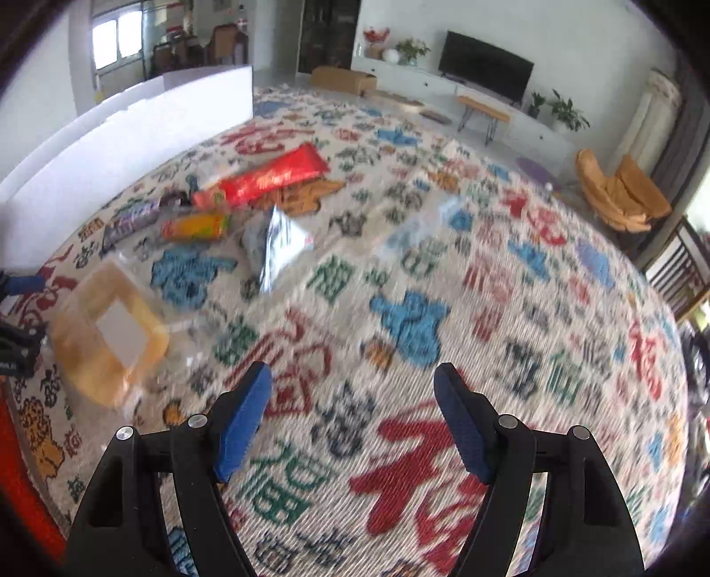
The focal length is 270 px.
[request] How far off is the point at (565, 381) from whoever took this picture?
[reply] 168 millimeters
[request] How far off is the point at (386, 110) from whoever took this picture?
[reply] 2002 millimeters
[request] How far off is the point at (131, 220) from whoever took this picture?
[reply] 189 millimeters
